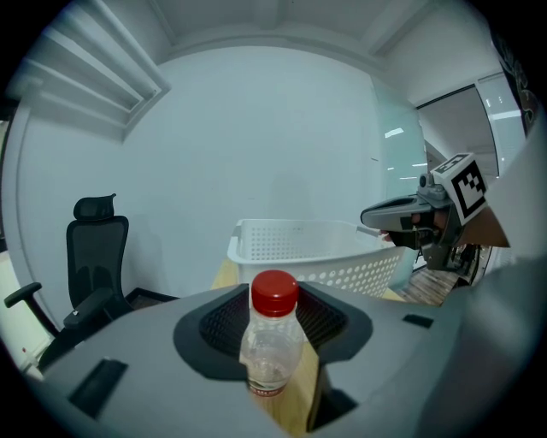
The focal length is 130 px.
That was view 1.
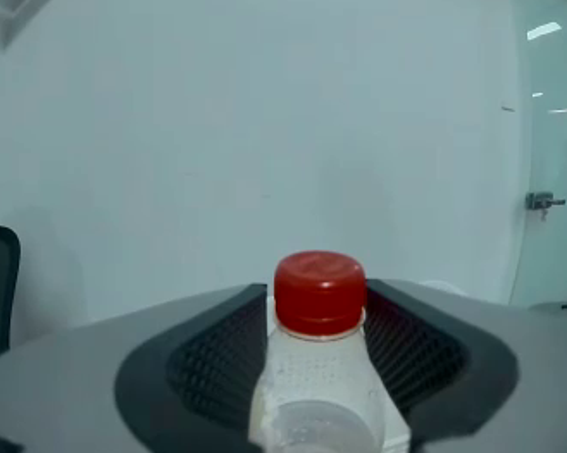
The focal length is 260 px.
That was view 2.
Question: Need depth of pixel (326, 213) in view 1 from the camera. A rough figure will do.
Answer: About 97 centimetres

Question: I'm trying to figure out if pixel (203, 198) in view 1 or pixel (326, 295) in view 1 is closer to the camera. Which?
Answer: Pixel (326, 295) in view 1

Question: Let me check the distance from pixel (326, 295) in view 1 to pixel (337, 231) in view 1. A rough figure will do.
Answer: About 41 centimetres

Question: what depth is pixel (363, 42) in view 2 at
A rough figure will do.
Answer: About 76 centimetres

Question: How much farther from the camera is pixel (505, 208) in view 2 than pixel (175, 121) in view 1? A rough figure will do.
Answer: 28 centimetres

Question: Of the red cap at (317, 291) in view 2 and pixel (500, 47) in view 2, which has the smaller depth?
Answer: The red cap at (317, 291) in view 2

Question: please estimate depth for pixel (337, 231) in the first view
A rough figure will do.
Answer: About 44 centimetres

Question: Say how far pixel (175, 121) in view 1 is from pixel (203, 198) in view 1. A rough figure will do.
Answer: About 68 centimetres

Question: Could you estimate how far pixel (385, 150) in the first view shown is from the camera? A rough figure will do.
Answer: About 94 centimetres

